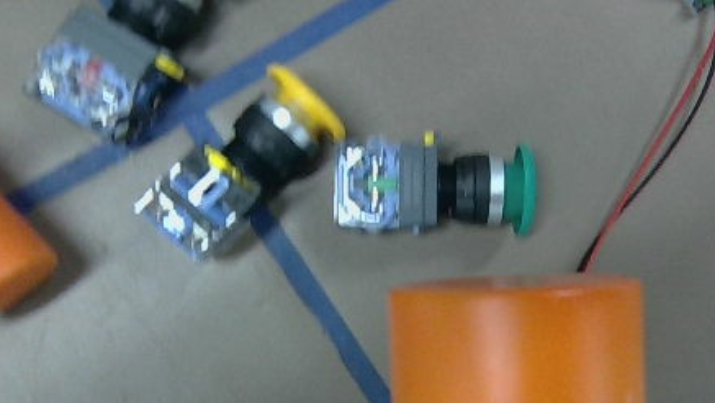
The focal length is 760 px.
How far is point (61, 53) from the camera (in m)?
0.27
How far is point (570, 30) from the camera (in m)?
0.32
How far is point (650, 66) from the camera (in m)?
0.33
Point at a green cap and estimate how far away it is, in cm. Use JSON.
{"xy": [519, 174], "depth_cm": 29.5}
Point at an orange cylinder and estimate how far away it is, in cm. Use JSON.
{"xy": [519, 372], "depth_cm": 11.5}
